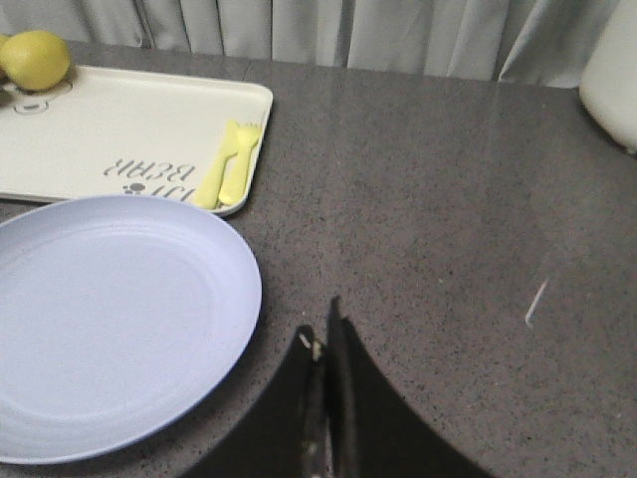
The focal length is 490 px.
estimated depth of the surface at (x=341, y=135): 57.6 cm.
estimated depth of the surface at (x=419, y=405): 32.6 cm.
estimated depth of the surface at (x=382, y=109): 63.4 cm.
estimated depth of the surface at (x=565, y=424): 32.4 cm.
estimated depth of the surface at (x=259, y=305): 33.8 cm.
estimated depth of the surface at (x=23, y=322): 34.9 cm.
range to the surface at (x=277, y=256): 42.0 cm.
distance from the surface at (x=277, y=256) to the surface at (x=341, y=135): 21.5 cm.
